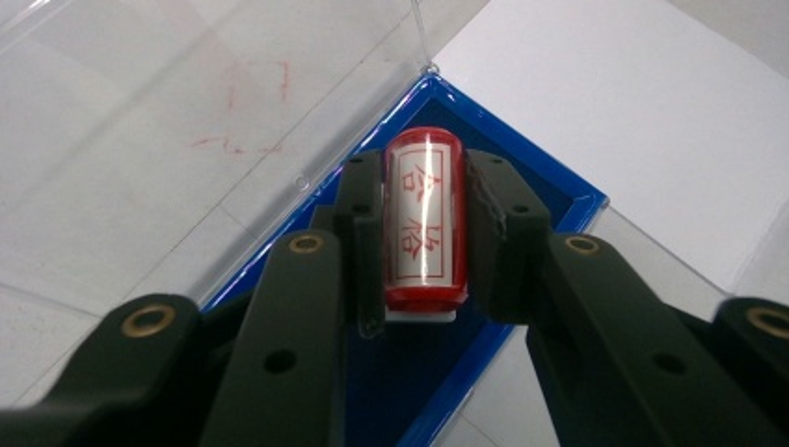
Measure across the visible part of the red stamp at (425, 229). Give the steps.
Real span ≈ 5.0 cm
Edge pixels: (425, 127), (425, 313)
Span in pixels = 313 - 127 = 186 px
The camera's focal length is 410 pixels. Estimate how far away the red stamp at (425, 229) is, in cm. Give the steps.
Distance = focal length · real span / span in pixels = 410 · 5.0 / 186 = 11.0 cm
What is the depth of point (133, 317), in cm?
6.2
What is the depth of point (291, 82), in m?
0.174
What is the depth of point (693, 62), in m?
0.181
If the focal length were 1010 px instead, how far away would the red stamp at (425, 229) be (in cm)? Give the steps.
Distance = focal length · real span / span in pixels = 1010 · 5.0 / 186 = 27.2 cm
